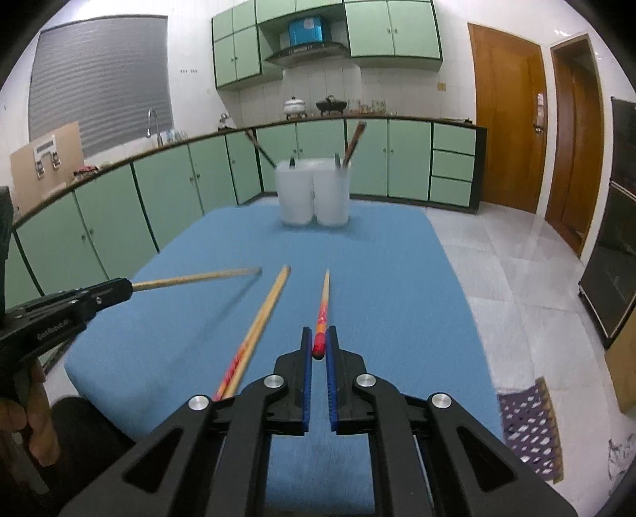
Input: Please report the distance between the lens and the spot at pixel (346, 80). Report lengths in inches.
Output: roughly 77.3 inches
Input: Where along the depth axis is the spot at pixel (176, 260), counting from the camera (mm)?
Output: roughly 426 millimeters
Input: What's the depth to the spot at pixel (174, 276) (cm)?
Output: roughly 37.9 centimeters
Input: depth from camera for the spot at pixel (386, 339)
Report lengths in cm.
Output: roughly 24.6 centimeters
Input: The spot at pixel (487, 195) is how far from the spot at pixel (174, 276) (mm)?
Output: roughly 2799 millimeters
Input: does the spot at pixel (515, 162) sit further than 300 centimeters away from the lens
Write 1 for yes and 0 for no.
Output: 0
